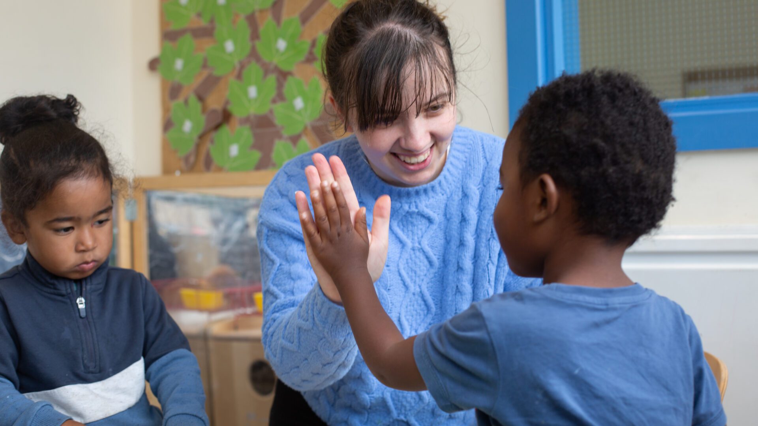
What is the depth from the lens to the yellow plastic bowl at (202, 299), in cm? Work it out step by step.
Edge pixels: (180, 298), (224, 301)
Actual size across the view ≈ 15.0 cm
Size in the image = sqrt((224 - 180)^2 + (301 - 298)^2) = 44 px
Focal length ≈ 620 px
Distance = focal length * actual size / size in the image = 620 * 15.0 / 44 = 211.4 cm
